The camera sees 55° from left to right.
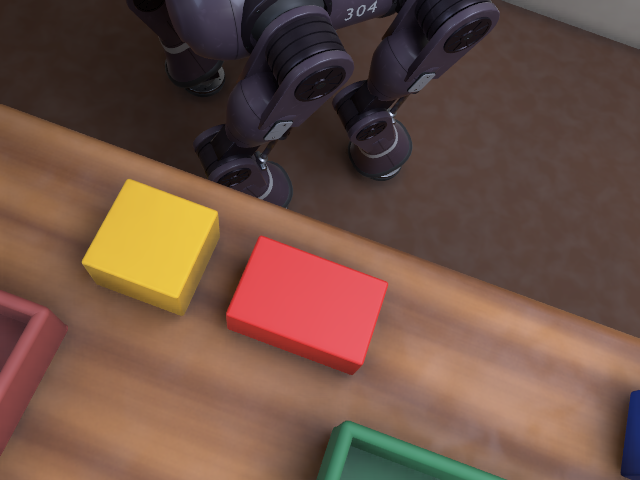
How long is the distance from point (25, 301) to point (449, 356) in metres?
0.26

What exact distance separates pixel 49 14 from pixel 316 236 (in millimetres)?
1230

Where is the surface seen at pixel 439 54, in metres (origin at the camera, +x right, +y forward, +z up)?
(0.167, 0.855, 0.259)

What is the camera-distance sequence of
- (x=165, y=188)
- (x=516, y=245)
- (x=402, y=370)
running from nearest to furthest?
(x=402, y=370) < (x=165, y=188) < (x=516, y=245)

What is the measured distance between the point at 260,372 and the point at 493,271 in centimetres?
95.9

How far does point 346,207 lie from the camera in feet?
4.16

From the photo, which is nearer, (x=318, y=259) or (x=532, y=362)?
(x=318, y=259)

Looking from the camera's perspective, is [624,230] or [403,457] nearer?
[403,457]

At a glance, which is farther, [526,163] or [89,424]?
[526,163]

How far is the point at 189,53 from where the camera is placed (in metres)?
1.20

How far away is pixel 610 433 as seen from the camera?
1.274ft

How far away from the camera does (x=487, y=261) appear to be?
1.26 meters

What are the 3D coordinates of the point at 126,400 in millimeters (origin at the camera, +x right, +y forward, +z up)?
(-114, 362, -95)

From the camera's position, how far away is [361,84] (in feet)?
3.29

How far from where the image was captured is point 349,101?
1.00 metres

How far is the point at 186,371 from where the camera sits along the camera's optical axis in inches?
14.65

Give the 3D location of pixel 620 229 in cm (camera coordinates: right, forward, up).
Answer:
(65.2, 132.7, 2.3)

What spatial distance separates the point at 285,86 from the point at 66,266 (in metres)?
0.43

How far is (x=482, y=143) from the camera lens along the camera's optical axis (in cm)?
137.1

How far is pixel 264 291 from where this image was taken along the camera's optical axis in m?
0.36

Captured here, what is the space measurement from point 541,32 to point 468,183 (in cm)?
49.3

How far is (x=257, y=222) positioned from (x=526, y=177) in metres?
1.07

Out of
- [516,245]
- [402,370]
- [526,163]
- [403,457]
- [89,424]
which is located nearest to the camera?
[403,457]
